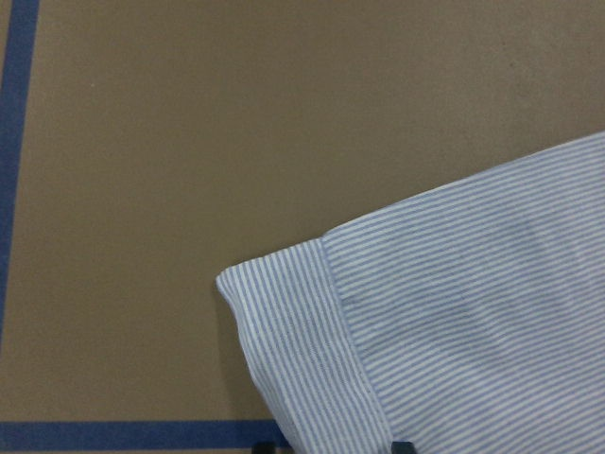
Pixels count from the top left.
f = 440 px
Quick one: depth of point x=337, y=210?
About 179 mm from the camera.
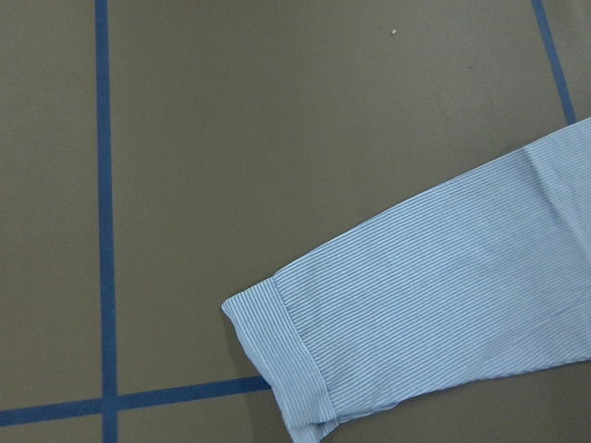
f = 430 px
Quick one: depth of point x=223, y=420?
About 297 mm from the camera.
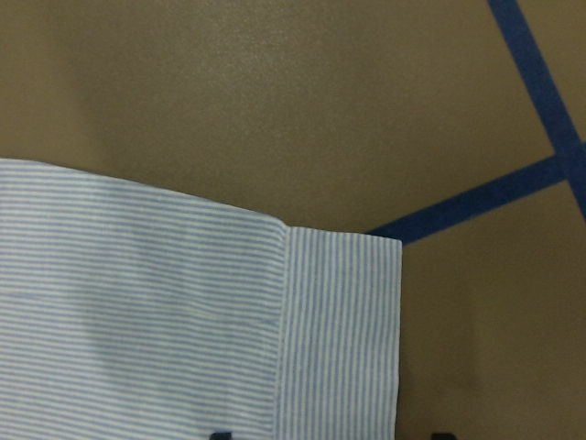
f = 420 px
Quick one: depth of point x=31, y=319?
About 168 mm from the camera.
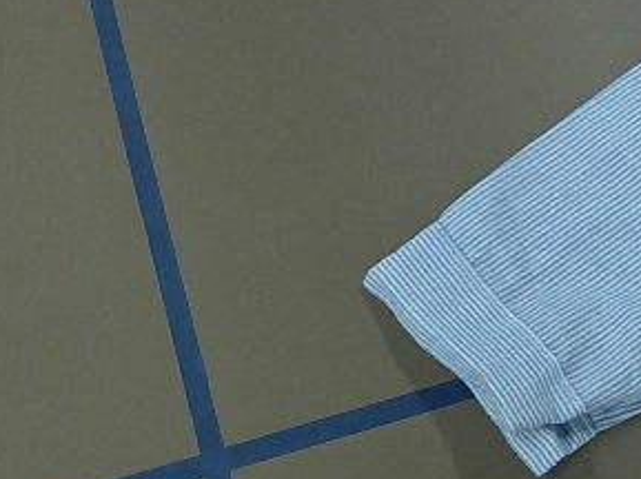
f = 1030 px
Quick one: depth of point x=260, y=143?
About 471 mm from the camera.
